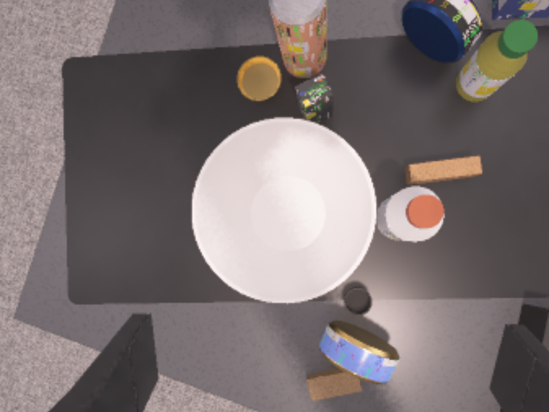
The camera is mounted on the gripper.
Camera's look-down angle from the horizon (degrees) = 81
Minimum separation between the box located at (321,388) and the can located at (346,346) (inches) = 0.3
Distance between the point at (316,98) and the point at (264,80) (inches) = 4.4
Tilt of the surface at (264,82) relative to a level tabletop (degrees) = 1
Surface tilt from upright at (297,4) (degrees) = 90
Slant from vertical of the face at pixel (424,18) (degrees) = 1
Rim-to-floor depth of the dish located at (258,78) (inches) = 0.3
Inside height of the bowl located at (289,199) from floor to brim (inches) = 2.4
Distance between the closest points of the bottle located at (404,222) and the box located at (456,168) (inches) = 0.5
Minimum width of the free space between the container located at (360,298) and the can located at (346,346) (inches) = 0.5
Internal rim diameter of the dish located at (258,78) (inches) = 2.0
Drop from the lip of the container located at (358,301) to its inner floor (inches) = 0.6
